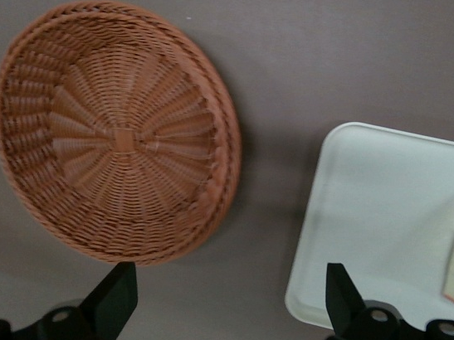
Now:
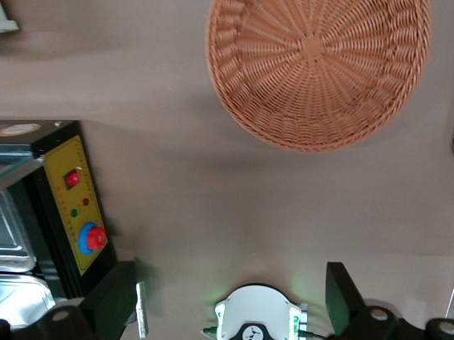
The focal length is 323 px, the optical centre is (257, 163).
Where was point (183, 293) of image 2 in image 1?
out of view
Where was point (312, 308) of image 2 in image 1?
out of view
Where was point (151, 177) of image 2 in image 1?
out of view
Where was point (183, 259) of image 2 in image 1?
out of view
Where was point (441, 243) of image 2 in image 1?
out of view
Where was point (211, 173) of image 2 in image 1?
[11, 252]
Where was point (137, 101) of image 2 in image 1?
out of view
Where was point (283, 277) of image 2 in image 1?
out of view
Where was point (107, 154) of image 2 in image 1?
out of view
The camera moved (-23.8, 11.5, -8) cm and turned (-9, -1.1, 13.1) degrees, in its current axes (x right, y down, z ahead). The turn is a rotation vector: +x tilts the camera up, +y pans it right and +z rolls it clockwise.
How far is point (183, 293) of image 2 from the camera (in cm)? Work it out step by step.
In image 1: out of view, so can't triangulate
Depth ≈ 71.3 cm
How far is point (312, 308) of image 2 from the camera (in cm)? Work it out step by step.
In image 1: out of view, so can't triangulate
Depth ≈ 69.7 cm
